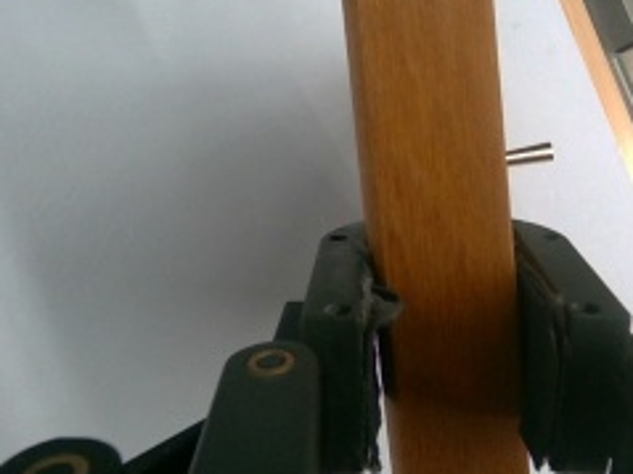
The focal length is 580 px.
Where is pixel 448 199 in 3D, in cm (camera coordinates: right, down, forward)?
(2.0, -0.6, 8.6)

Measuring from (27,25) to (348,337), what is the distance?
7.31 inches

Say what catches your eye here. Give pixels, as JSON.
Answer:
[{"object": "thin metal pin", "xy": [533, 157]}]

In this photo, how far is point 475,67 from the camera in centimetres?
8.4

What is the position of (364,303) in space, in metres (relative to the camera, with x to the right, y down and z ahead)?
(0.007, 0.009, 0.082)

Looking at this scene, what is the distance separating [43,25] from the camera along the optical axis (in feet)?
0.689

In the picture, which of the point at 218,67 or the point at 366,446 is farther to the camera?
the point at 218,67

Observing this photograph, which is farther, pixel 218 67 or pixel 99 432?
pixel 218 67

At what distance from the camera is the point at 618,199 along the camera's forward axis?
340 millimetres

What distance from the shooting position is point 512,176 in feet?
0.982

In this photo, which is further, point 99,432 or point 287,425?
point 99,432

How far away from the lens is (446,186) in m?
0.086

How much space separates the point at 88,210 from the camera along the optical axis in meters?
0.204

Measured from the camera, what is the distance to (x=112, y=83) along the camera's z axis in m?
0.216

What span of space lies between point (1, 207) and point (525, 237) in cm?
16.4

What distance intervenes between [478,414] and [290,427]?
4.0cm

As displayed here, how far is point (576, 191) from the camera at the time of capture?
321mm

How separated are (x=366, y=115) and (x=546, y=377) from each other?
1.82 inches
